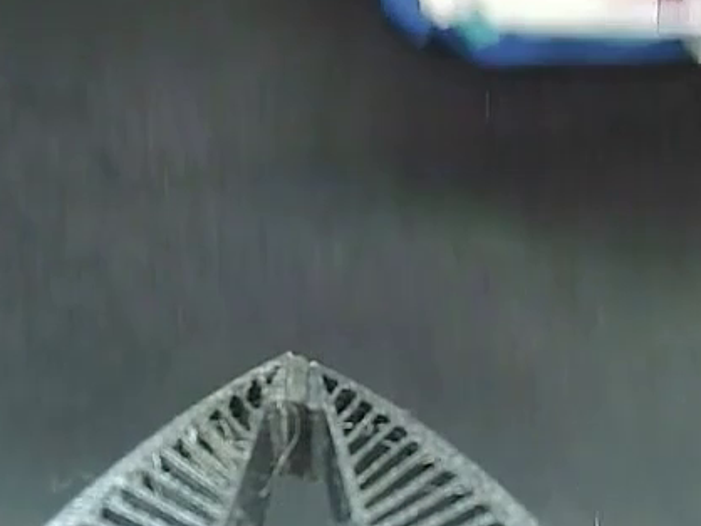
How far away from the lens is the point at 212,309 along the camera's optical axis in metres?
0.261

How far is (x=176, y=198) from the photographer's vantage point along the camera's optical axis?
27.9cm

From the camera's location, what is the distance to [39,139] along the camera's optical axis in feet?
0.965

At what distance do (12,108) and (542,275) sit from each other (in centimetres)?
21.3

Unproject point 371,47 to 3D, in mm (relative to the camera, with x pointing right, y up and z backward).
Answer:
(8, 84, -296)

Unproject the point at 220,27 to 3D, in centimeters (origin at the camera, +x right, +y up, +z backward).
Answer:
(-5.2, 9.5, -30.6)

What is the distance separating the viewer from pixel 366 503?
97 mm

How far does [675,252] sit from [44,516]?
22.2cm

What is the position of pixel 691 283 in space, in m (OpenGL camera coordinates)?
(0.113, -0.007, -0.249)

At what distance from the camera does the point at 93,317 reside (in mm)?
264

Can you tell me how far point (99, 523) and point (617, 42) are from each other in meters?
0.252

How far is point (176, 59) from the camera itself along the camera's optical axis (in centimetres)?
30.3

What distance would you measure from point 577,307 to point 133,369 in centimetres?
15.0

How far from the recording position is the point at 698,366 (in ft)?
0.782

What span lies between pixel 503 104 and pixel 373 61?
5.3cm

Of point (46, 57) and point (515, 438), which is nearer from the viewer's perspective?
point (515, 438)

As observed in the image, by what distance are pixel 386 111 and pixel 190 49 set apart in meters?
0.084

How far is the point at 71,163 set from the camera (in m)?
0.289

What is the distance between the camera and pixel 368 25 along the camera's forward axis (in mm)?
300
